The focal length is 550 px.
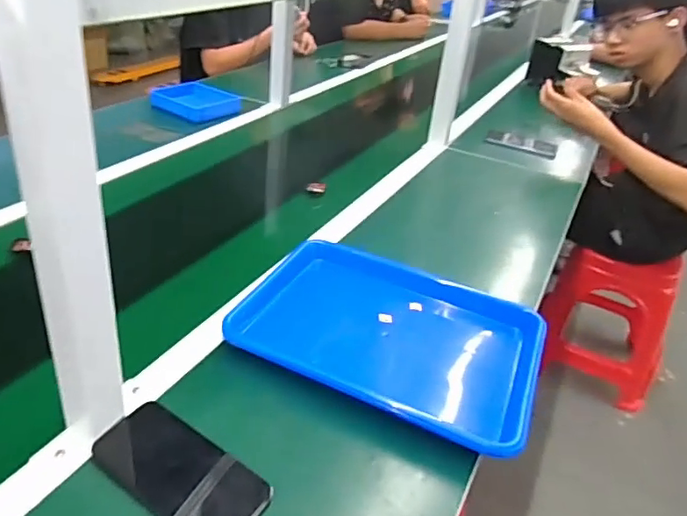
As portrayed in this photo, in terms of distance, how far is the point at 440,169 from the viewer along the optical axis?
3.963 ft

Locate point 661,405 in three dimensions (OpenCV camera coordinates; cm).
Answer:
(79.1, 36.6, 150.3)

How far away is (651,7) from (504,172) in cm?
48.0

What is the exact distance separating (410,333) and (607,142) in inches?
30.52

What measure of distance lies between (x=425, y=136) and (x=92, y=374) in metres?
0.925

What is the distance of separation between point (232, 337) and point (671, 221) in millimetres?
1157

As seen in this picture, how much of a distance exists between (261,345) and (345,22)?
1.736 metres

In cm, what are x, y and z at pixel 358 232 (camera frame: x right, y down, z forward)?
(3.0, -6.1, 126.6)

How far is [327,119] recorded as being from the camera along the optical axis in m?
2.054

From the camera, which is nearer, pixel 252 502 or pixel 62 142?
pixel 62 142

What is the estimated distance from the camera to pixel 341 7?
6.521 ft

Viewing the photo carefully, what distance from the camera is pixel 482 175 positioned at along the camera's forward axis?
3.910 feet

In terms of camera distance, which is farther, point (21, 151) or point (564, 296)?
point (564, 296)

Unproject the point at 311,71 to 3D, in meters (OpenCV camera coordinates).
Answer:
(-0.114, -0.658, 1.885)

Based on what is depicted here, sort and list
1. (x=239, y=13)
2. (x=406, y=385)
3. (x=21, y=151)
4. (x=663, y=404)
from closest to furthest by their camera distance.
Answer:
(x=21, y=151)
(x=406, y=385)
(x=663, y=404)
(x=239, y=13)

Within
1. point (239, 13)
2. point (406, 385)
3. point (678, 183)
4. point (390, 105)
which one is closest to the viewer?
point (406, 385)

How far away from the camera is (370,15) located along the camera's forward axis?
6.870 ft

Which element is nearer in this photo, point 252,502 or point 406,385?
point 252,502

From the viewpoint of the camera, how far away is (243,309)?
63.3 cm

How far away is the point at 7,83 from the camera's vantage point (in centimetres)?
33.3

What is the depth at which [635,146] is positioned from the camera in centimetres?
116.5

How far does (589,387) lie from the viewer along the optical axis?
1.541m

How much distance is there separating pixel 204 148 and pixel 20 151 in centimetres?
88.9
